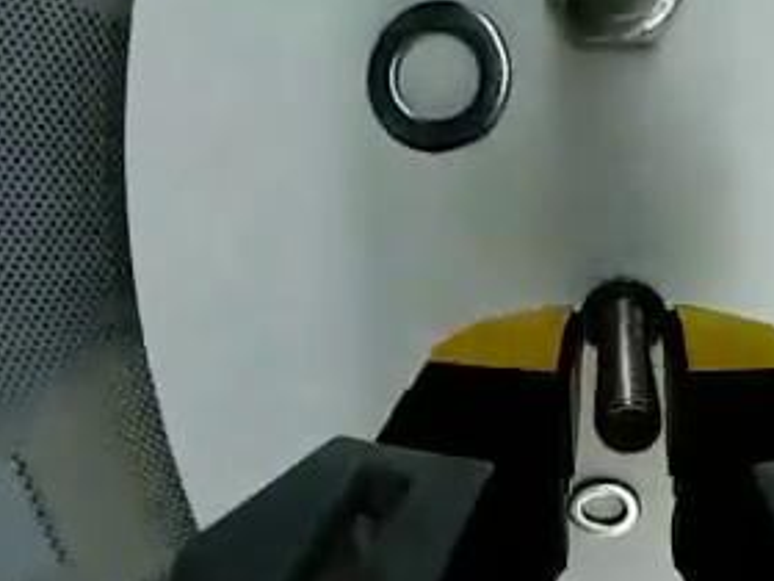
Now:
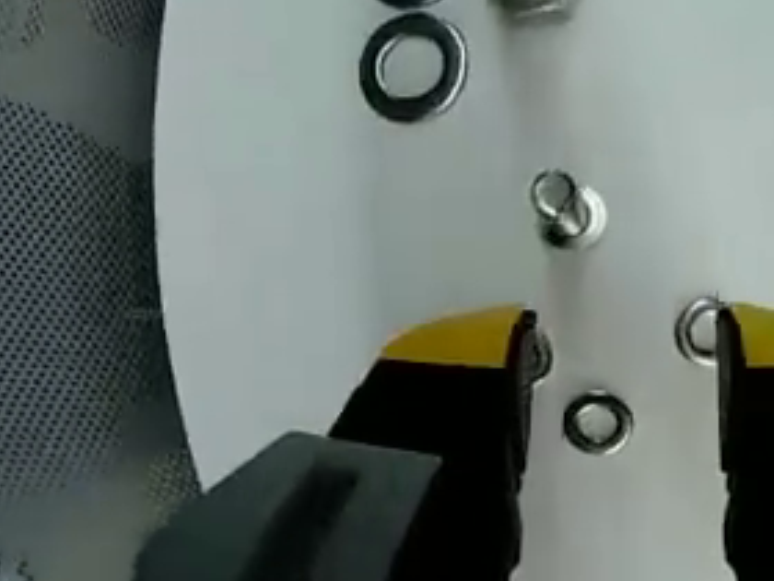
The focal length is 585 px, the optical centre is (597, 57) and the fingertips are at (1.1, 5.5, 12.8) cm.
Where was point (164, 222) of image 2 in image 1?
[135, 207]
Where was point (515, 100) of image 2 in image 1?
[566, 139]
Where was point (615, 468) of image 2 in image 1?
[621, 544]
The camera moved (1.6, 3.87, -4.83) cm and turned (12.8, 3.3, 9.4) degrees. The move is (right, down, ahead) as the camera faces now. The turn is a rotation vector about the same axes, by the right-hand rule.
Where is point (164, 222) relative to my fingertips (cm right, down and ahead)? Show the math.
Match in image 1: (135, 207)
Lens distortion: too large to triangulate
Depth ~ 16.0 cm
Right of the camera ~ -15.5 cm
Down from the camera ~ 5.9 cm
Offset = (right, down, depth) - fingertips = (-15.5, 5.9, 16.0) - (1.1, 5.5, 12.8) = (-16.6, 0.4, 3.2) cm
Between the fingers? no
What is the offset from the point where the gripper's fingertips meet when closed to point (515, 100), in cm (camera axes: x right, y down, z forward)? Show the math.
Match in image 1: (566, 139)
Lens distortion: small
Corrected for the turn = (566, 139) rotated by (-12.8, -3.3, -9.4) degrees = (555, 286)
Parallax in y = 286 - 100 = 186 px
Pixels from centre = 286 - 57 = 229 px
Depth = (focal length * move down - pixels from centre * move ahead) / parallax = (585 * 3.87 - 229 * (-4.83)) / 186 = (2263.95 - (-1106.07)) / 186 = 3370.02 / 186 = 18.1 cm
Right of the camera = (x - centre x) * depth / focal length = (515 - 597) * 18.1 / 585 = -2.5 cm
Down from the camera = (y - centre y) * depth / focal length = (100 - 57) * 18.1 / 585 = 1.3 cm
Offset = (right, down, depth) - fingertips = (-2.5, 1.3, 18.1) - (1.1, 5.5, 12.8) = (-3.6, -4.2, 5.3) cm
Between the fingers? no
